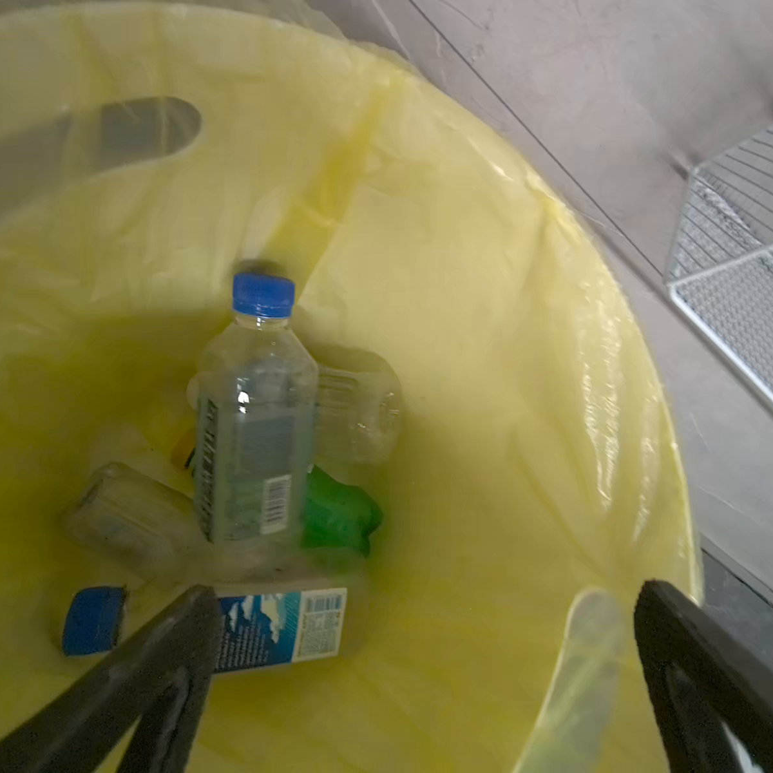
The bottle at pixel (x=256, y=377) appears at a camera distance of 23.3 cm.
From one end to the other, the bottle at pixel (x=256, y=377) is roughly 14.5 cm.
